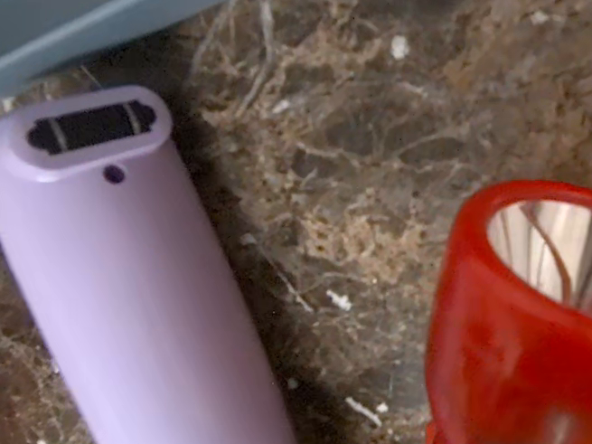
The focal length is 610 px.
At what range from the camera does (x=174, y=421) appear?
14.3cm

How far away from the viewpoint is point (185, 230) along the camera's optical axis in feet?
0.481

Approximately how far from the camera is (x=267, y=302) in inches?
6.41

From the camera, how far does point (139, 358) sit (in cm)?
14.3

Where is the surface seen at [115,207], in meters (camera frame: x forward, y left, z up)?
(0.140, 0.032, 0.003)

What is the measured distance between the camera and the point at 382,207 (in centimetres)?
13.4

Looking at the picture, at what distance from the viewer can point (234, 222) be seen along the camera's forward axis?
0.529 feet

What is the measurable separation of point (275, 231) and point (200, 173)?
0.023 m

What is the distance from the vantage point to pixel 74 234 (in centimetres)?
14.0

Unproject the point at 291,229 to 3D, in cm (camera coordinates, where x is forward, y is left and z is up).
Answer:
(15.1, -0.1, -0.2)

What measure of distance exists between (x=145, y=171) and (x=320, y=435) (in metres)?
0.075

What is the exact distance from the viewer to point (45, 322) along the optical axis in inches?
5.86

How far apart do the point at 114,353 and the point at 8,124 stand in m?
0.045

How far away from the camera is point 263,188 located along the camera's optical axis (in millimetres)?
153

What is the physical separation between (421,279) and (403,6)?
0.053 meters

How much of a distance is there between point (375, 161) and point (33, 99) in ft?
0.320

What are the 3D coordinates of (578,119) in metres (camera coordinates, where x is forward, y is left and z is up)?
(0.102, -0.050, 0.018)
